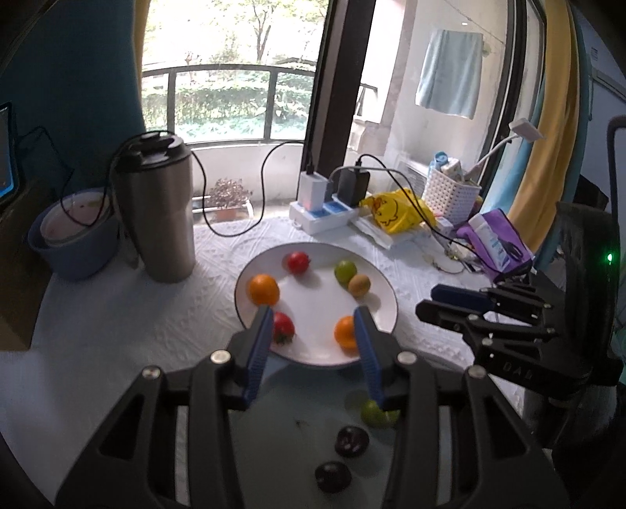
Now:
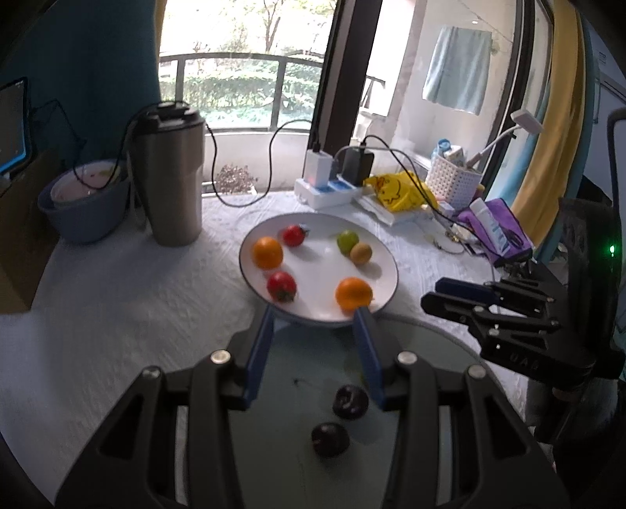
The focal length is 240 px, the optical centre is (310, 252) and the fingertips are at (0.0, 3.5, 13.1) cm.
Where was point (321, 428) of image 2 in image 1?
[324, 467]
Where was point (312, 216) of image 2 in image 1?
[308, 246]
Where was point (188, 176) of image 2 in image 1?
[177, 213]
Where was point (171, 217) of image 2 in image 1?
[163, 255]
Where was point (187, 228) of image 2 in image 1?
[179, 264]
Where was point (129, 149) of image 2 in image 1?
[114, 185]
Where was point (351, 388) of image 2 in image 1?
[352, 429]
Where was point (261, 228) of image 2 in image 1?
[256, 262]
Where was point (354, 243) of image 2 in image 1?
[352, 275]
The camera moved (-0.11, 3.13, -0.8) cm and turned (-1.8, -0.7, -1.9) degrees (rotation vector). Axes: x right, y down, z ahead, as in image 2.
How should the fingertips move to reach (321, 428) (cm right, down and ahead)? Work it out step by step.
In image 1: (324, 467)
Lens distortion: too large to triangulate
Estimated depth ~ 13.4 cm
Right of the camera ~ 0.7 cm
Down from the camera ~ 12.2 cm
Offset = (right, down, depth) - fingertips = (0.7, 12.2, 13.4) - (0.0, 3.5, 13.1) = (0.7, 8.7, 0.3) cm
Between the fingers? no
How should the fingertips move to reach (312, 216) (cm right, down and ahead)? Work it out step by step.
In image 1: (308, 246)
Lens distortion: small
With the camera's turn undone = (308, 246) rotated by (1.8, 0.7, 1.9) degrees = (311, 238)
Shift in y = 238 - 216 = 22 px
Pixels from centre = 238 - 252 = -14 px
Depth = (focal length * move down - pixels from centre * move ahead) / shift = (240 * 3.13 - (-14) * (-0.8)) / 22 = (751.2 - 11.2) / 22 = 740 / 22 = 33.6 cm
Right of the camera = (x - centre x) * depth / focal length = (312 - 310) * 33.6 / 240 = 0.3 cm
Down from the camera = (y - centre y) * depth / focal length = (216 - 252) * 33.6 / 240 = -5.0 cm
Offset = (right, down, depth) - fingertips = (0.3, -5.0, 33.6) - (0.0, 3.5, 13.1) = (0.3, -8.5, 20.5) cm
Between the fingers? no
